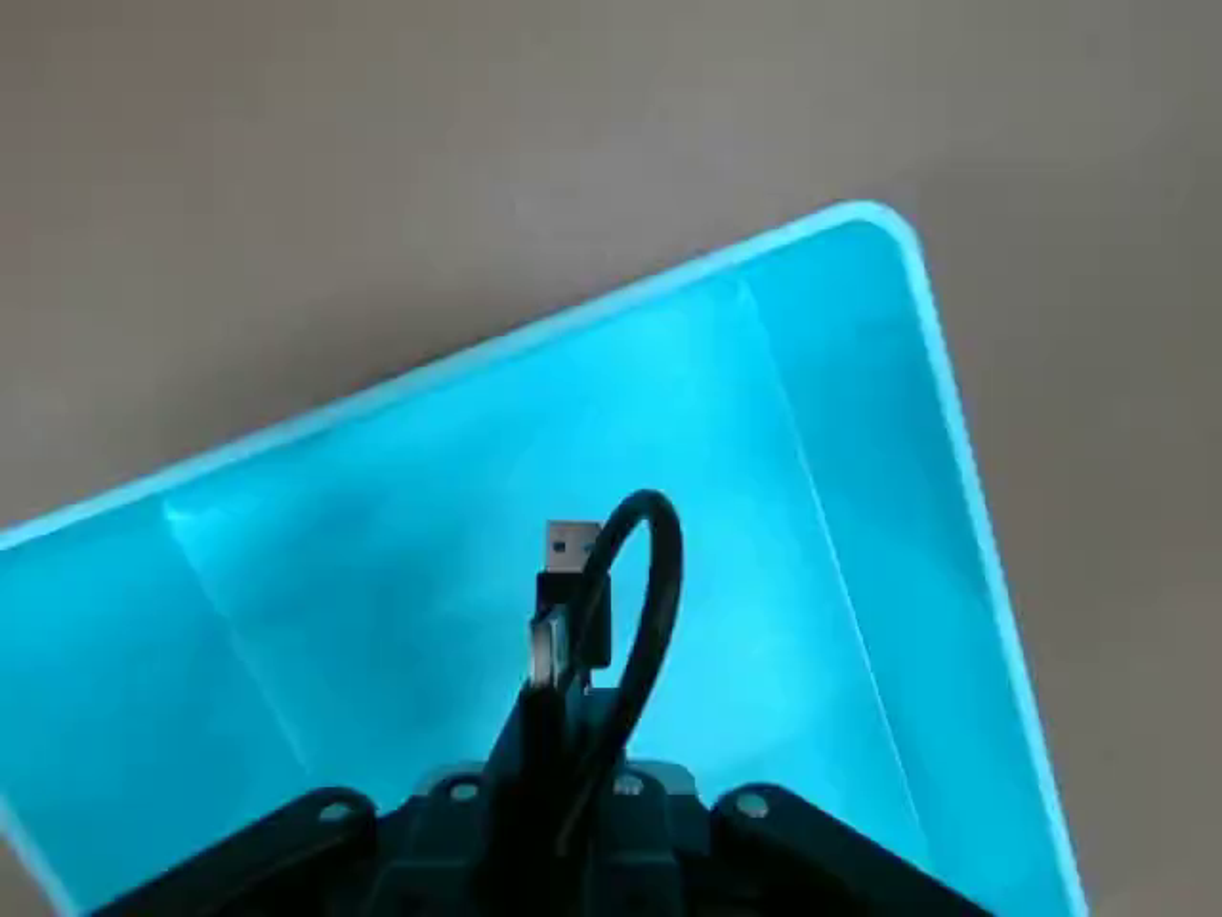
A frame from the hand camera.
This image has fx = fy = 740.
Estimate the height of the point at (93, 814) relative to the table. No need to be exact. About 3 inches.
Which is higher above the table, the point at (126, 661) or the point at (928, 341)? The point at (928, 341).
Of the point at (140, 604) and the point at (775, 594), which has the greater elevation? The point at (140, 604).
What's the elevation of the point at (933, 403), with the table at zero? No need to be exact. About 3 inches.
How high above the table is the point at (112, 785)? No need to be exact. About 3 inches.
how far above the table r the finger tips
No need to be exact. About 4 inches.
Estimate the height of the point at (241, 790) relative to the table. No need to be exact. About 1 inch.
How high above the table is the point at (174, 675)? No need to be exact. About 1 inch.
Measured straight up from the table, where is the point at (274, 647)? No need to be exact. About 0 inches.
